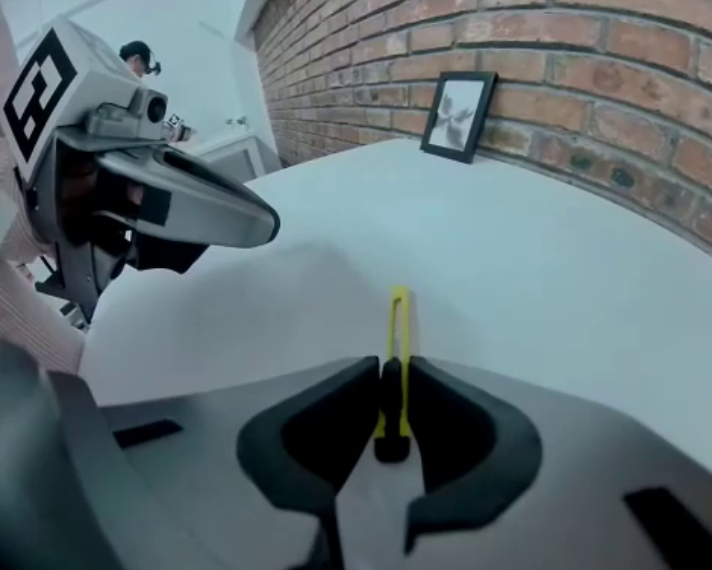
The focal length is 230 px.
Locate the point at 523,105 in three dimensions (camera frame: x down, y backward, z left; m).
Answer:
(-0.257, -0.209, -0.235)

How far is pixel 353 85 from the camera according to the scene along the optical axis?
1.660 ft

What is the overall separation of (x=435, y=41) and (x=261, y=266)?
1.542ft

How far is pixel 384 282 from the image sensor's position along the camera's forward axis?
0.17 meters

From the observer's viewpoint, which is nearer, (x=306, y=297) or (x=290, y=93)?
(x=306, y=297)

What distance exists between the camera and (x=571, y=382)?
92 millimetres

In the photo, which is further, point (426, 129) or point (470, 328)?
point (426, 129)

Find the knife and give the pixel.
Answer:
[399, 319]

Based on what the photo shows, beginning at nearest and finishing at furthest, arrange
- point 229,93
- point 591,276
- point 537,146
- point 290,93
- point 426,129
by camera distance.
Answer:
point 591,276
point 537,146
point 426,129
point 290,93
point 229,93

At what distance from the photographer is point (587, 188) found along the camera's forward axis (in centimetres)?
19.5

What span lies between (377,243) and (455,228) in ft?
0.25

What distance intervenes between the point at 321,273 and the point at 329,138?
32.26 inches

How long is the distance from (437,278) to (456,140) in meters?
0.28

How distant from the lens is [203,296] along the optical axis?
201mm

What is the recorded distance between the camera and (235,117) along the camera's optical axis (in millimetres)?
1397

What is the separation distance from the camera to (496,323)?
0.13 meters

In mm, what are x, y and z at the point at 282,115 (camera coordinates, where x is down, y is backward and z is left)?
(-1002, -1161, 492)

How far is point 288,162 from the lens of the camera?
1.49 m
